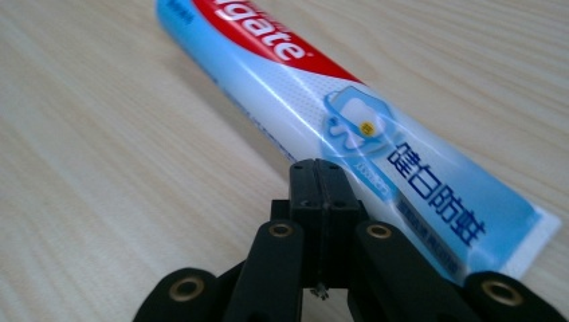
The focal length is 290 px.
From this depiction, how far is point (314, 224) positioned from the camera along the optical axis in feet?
0.248

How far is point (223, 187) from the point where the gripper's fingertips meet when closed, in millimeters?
39

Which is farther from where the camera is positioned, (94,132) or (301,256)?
(94,132)

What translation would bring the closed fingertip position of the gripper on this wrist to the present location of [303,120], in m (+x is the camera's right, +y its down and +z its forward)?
(-0.001, -0.023, 0.006)

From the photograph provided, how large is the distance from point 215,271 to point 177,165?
0.168 ft

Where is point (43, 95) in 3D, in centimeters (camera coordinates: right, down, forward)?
(-13.3, -3.6, 16.1)

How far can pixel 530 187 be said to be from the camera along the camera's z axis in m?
0.116

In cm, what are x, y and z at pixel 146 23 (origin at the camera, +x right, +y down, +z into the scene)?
(-8.4, -8.5, 17.9)

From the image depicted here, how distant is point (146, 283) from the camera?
11.3cm

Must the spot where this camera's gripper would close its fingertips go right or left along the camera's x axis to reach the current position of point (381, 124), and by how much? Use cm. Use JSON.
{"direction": "right", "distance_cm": 2.9}

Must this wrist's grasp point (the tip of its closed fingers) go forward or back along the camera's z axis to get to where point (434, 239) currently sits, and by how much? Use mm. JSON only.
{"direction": "back", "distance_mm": 23}

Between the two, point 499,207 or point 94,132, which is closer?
point 499,207

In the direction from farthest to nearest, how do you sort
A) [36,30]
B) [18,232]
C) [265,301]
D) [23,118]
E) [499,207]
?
[36,30], [23,118], [18,232], [499,207], [265,301]

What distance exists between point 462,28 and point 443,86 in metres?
0.042

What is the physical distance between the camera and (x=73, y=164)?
0.140 meters

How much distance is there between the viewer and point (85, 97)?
0.157 metres

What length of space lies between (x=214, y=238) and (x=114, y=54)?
0.420 ft

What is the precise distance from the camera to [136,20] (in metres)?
0.181

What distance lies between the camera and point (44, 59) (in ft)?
0.566

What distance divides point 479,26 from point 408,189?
0.113 metres

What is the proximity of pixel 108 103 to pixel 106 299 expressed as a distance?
0.097 metres

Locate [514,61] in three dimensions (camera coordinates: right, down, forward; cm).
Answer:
(11.4, -4.9, 14.3)

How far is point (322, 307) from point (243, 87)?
9.1 centimetres

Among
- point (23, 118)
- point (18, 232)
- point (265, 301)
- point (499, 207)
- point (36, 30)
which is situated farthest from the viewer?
point (36, 30)

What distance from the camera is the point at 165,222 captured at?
0.405 feet

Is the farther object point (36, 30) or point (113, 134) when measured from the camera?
point (36, 30)

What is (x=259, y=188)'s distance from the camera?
12.6 cm
